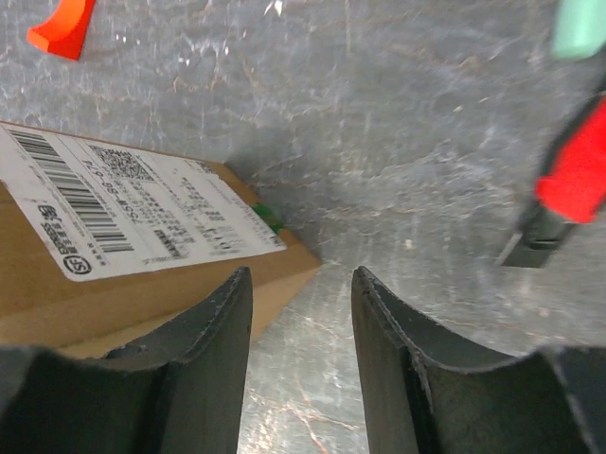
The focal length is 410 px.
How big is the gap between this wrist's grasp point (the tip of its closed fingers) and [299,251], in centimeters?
9.0

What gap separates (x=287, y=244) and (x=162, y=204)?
76 millimetres

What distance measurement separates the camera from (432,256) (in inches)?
8.61

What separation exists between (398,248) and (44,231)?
0.165 metres

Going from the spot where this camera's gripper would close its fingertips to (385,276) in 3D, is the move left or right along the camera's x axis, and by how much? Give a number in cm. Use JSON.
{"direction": "right", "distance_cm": 4.7}

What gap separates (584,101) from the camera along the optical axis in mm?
184

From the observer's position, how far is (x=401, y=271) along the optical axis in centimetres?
22.6

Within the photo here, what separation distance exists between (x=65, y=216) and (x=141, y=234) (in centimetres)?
2.7

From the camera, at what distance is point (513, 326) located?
8.08 inches

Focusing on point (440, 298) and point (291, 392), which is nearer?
point (440, 298)

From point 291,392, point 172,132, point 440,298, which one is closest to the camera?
point 440,298

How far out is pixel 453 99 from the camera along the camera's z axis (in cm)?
20.7

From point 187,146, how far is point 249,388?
170mm

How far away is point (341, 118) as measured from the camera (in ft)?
0.763

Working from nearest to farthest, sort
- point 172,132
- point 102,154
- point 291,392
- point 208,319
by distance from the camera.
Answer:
1. point 208,319
2. point 102,154
3. point 291,392
4. point 172,132

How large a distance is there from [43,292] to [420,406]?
10.7 cm

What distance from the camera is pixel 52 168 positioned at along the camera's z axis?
158mm

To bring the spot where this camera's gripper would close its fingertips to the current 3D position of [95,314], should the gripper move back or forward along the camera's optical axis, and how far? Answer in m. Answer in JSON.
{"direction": "back", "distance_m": 0.030}

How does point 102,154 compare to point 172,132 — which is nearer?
point 102,154

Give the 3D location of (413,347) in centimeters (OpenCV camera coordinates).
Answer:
(2.1, 2.3, 7.6)

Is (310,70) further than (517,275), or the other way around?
(310,70)

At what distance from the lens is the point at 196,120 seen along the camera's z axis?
27.4cm

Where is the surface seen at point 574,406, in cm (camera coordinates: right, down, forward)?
(2.1, 1.4, 3.1)

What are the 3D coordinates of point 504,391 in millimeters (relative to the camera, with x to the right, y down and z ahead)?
(19, 16, 39)

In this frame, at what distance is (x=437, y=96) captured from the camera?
0.210 m

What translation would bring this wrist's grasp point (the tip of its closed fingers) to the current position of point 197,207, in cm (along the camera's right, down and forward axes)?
(-5.2, -2.7, 5.3)

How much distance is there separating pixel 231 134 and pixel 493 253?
0.170 metres
